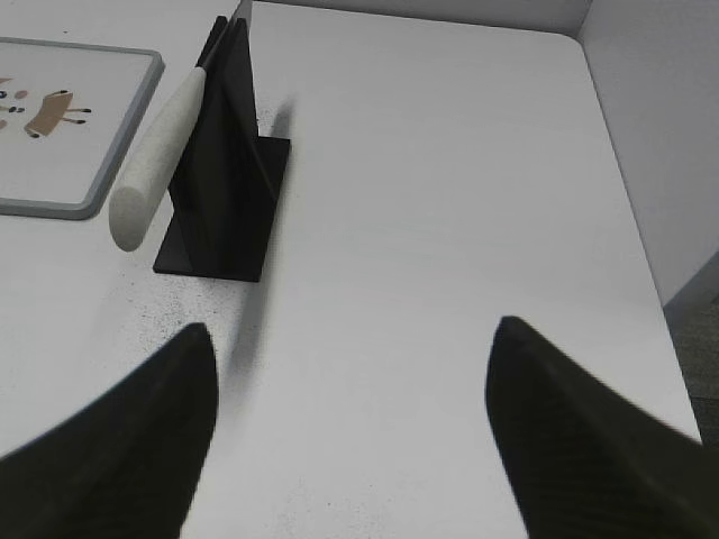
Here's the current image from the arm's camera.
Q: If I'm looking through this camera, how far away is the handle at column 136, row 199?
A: 25.3 centimeters
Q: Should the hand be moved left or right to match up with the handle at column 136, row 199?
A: left
